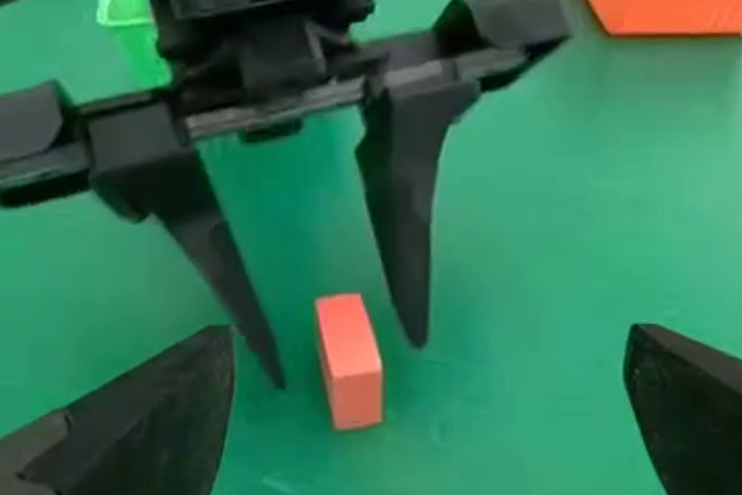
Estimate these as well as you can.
the block at pixel 349,359 max extent	4.2 centimetres.
depth reading for the block at pixel 349,359	19.4 centimetres.
width across the block at pixel 349,359	1.7 centimetres.
